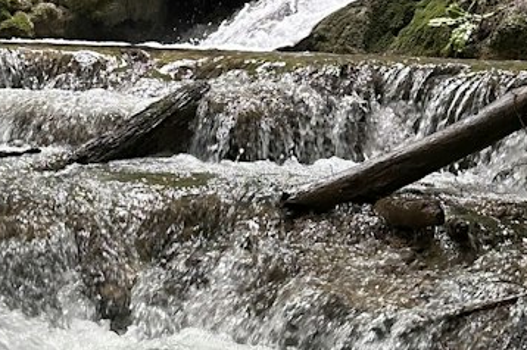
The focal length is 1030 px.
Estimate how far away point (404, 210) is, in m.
5.234
